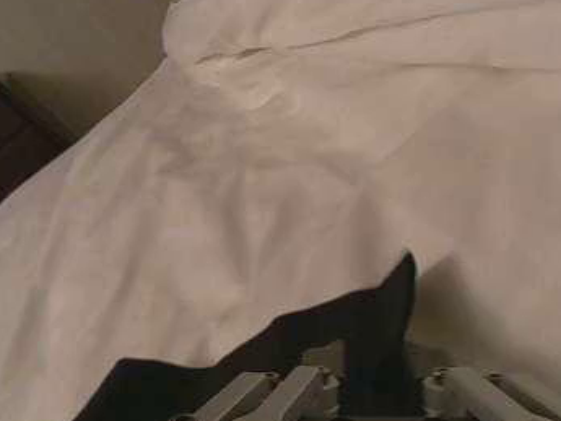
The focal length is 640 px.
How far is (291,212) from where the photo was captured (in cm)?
40.0

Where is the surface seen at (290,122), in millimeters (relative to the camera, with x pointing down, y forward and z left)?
(-76, 560, -10)

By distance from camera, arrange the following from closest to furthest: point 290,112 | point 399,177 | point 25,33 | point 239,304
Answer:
point 399,177
point 239,304
point 290,112
point 25,33

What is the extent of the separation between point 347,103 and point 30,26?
9.997 feet

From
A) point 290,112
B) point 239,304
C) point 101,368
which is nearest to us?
point 239,304

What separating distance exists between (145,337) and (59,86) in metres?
3.073

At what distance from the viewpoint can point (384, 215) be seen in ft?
0.980

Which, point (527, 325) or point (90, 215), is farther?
point (90, 215)

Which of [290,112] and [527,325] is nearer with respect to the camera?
[527,325]

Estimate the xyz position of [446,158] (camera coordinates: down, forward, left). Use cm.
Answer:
(-2.5, 29.6, -7.9)

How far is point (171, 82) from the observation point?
1167 mm

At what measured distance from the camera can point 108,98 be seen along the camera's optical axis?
3.299m

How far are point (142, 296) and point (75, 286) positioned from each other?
0.119 m

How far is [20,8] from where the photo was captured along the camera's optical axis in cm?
311.2

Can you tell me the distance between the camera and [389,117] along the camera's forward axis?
15.53 inches

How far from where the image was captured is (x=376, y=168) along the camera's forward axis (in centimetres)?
34.8

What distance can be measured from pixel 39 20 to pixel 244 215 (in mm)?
3059

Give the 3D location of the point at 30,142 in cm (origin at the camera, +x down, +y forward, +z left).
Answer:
(-28.9, 281.4, 105.3)

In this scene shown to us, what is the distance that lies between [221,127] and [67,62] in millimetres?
2796

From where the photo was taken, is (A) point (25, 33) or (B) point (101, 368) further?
(A) point (25, 33)

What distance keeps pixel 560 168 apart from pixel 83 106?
328.2 centimetres

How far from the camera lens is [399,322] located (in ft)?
0.750

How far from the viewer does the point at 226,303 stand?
1.202ft
